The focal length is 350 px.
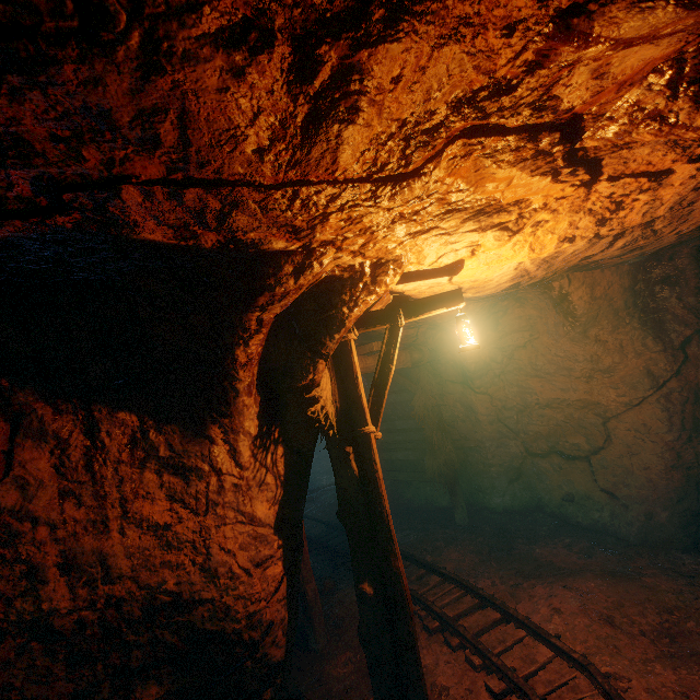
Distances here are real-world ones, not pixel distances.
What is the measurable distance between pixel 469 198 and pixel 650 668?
16.0ft

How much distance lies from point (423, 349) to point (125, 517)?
20.2 ft

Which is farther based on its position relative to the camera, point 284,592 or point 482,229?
point 284,592

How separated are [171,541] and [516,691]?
378 centimetres

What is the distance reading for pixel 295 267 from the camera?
2.43 metres

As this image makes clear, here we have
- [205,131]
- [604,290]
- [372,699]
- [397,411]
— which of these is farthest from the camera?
[397,411]

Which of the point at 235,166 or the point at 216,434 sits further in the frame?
the point at 216,434

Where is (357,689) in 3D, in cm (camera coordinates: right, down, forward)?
(8, 402, 414)

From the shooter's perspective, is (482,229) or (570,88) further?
(482,229)

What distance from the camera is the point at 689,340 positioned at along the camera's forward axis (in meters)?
5.58

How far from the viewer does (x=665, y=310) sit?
227 inches

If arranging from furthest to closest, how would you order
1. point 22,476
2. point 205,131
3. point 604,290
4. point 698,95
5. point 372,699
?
1. point 604,290
2. point 372,699
3. point 22,476
4. point 698,95
5. point 205,131

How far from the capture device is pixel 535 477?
7.42m

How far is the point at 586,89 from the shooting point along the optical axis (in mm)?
1512

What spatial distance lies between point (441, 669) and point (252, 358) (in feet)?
14.2

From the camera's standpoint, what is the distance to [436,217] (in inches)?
99.0

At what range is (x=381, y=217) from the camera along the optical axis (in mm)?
2215

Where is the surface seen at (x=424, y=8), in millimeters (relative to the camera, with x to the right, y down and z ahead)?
(223, -1019, 1043)

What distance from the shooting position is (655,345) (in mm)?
5758

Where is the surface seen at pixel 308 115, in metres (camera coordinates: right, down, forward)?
(-0.15, -0.88, 1.32)

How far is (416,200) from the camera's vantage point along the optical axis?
2143mm

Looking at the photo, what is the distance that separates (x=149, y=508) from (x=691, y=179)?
16.2 feet

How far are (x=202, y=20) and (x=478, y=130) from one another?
48.4 inches
